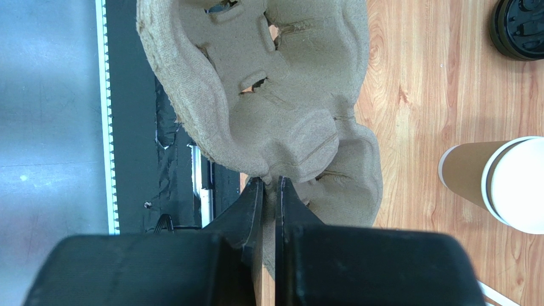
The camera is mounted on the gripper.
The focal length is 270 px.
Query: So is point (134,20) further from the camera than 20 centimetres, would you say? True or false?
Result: true
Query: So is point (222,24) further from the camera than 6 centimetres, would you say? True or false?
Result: true
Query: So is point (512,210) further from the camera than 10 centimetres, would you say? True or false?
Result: true
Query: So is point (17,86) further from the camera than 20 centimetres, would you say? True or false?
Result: true
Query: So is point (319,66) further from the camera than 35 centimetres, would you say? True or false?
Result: false
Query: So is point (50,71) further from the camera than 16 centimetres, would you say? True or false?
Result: true
